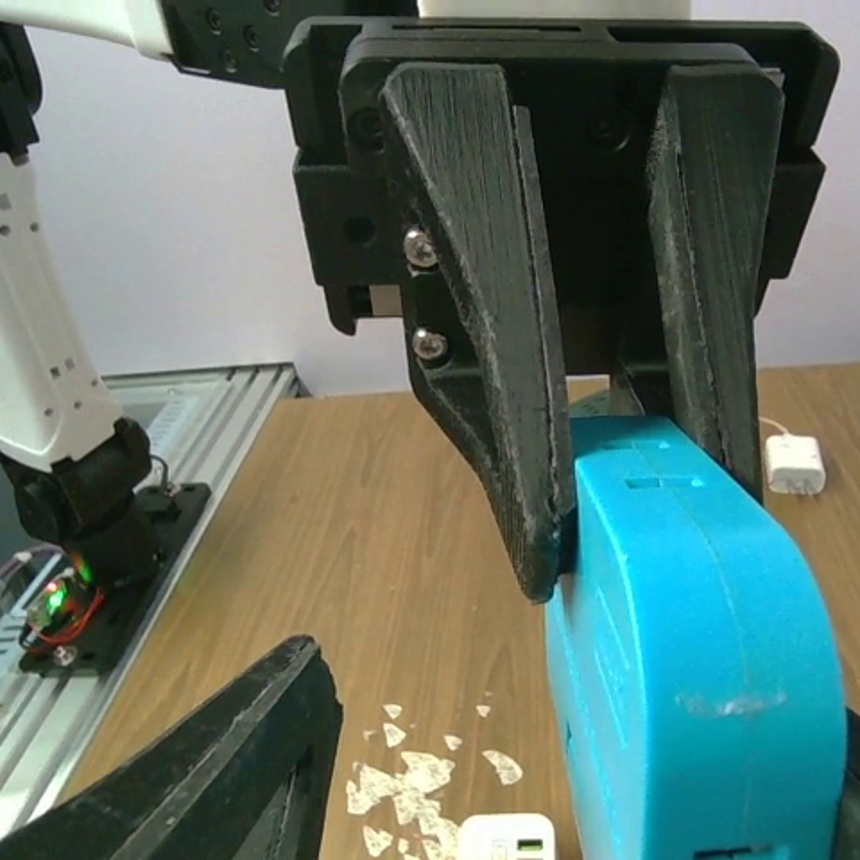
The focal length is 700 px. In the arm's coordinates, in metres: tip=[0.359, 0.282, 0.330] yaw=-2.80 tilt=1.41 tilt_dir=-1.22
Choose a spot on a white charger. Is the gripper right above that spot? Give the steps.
White charger: at (515, 834)
Spot straight below the gripper: (518, 673)
Gap right in the image ≈ -0.022 m
Gap up in the image ≈ 0.110 m (measured parallel to the ground, though from here the point appears below the landing spot)
Image right, in the arm's axes = (cos(yaw), sin(yaw)) = (cos(-2.80), sin(-2.80)) = (-0.942, -0.335)
Image up, in the arm's axes = (-sin(yaw), cos(yaw)) = (0.335, -0.942)
Move = gap right × image right + gap up × image up = -0.022 × (-0.942, -0.335) + 0.110 × (0.335, -0.942) = (0.058, -0.096) m
Target = tip + move = (0.359, 0.282) + (0.058, -0.096) = (0.417, 0.186) m
Distance to move = √(0.058² + (-0.096)²) = 0.112 m
Lined up (within 0.02 m)? 0.112 ≥ 0.02, so no
